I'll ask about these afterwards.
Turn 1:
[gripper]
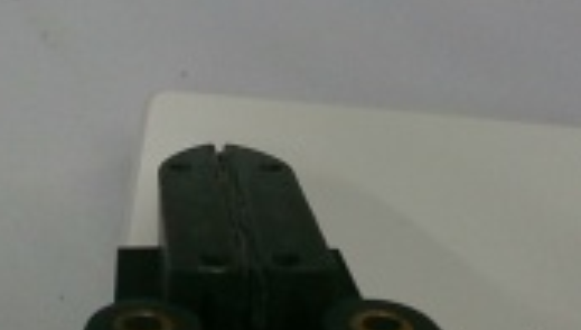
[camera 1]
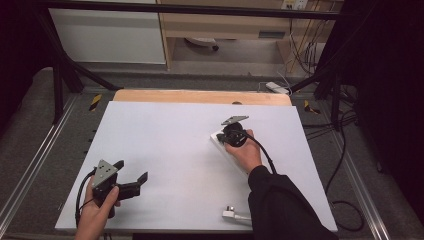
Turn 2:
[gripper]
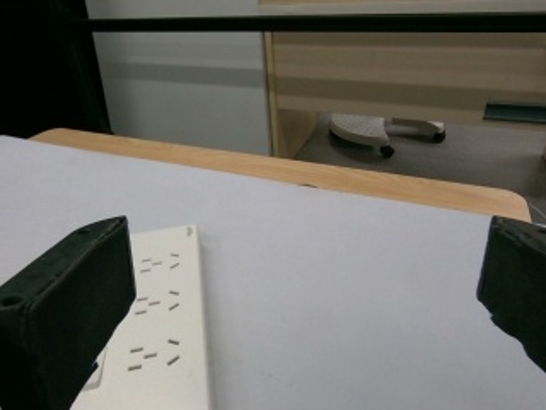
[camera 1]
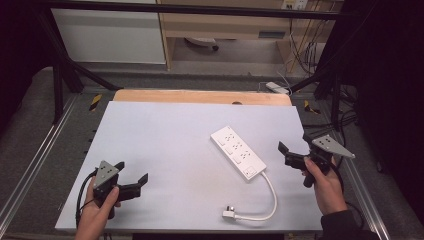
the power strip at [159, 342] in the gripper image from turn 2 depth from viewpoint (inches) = 9.3
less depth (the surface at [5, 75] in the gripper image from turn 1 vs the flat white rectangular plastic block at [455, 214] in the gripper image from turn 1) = flat white rectangular plastic block at [455, 214] in the gripper image from turn 1
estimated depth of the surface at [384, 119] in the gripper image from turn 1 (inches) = 5.1
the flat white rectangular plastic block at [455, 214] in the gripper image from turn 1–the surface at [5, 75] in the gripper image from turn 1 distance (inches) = 3.8
